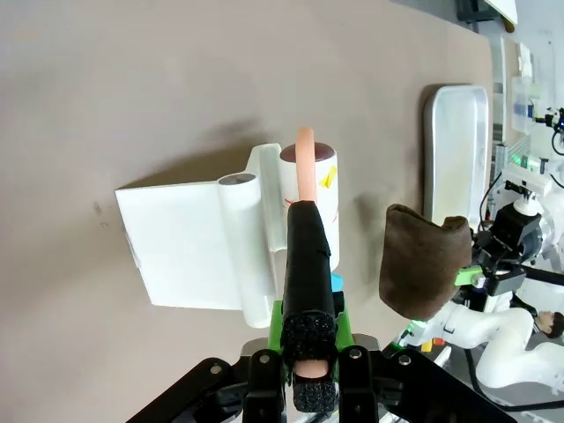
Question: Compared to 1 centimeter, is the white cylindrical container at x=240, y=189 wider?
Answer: yes

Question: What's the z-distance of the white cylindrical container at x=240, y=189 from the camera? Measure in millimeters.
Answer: around 179 millimeters

